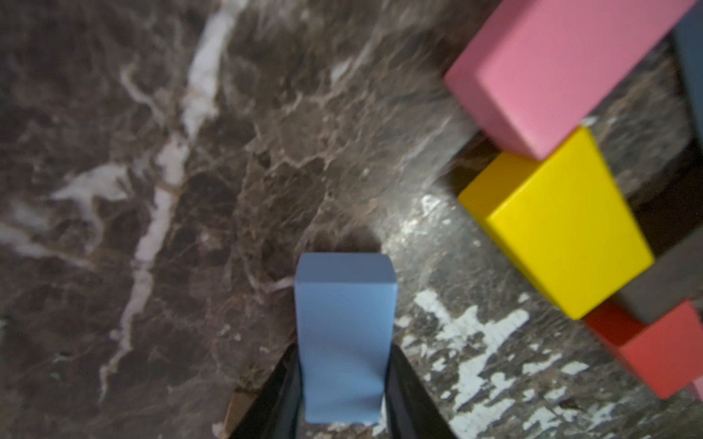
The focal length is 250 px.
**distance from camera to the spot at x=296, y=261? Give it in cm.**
7.9

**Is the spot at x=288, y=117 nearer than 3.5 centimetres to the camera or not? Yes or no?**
no

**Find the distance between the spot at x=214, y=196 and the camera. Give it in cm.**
6.8

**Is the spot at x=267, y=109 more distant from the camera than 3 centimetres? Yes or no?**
yes

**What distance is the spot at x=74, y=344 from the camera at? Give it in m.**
0.082

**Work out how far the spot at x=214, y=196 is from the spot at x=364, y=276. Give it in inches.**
1.8

